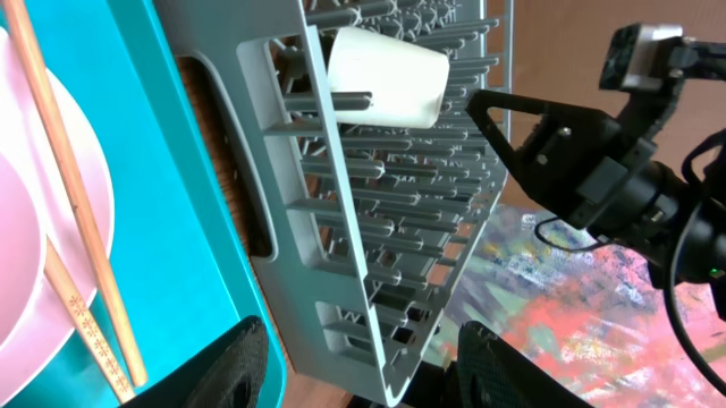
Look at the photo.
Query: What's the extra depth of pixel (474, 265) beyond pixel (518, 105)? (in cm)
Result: 84 centimetres
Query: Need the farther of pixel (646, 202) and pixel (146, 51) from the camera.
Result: pixel (646, 202)
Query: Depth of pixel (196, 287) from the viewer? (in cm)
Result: 25 centimetres
